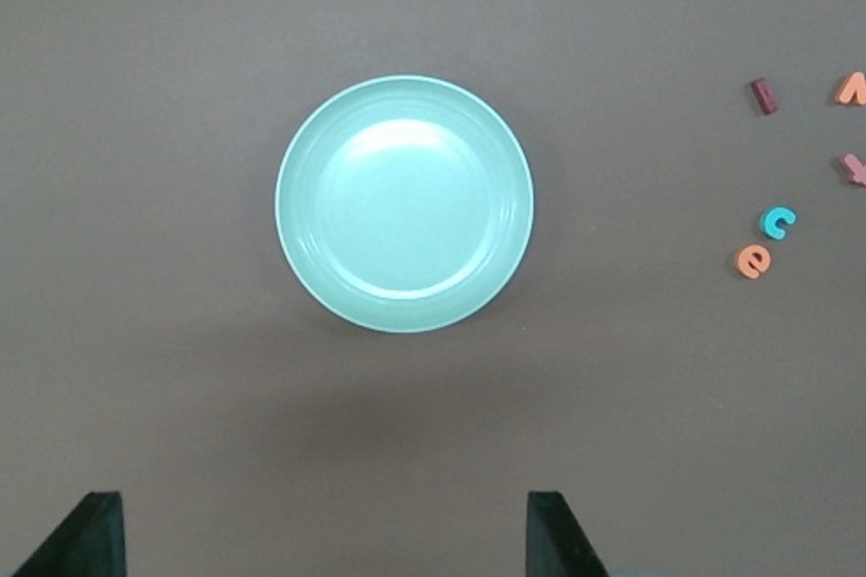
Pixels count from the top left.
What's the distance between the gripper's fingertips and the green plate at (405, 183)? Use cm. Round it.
39 cm
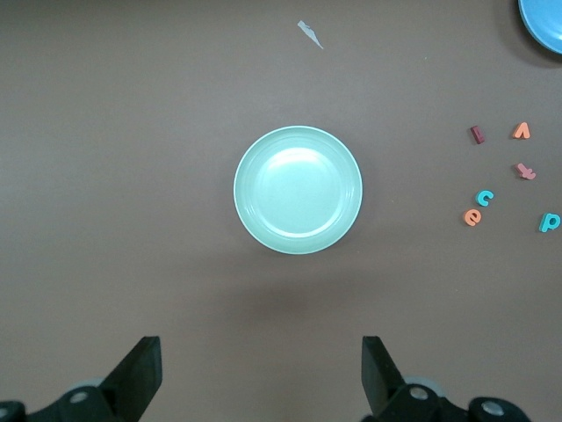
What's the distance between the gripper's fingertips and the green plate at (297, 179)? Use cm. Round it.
39 cm
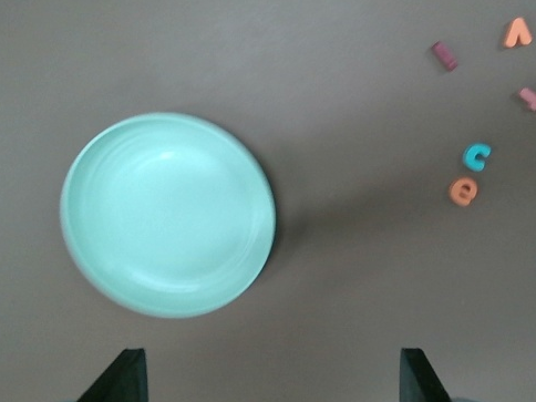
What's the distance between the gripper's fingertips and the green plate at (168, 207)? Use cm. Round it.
28 cm
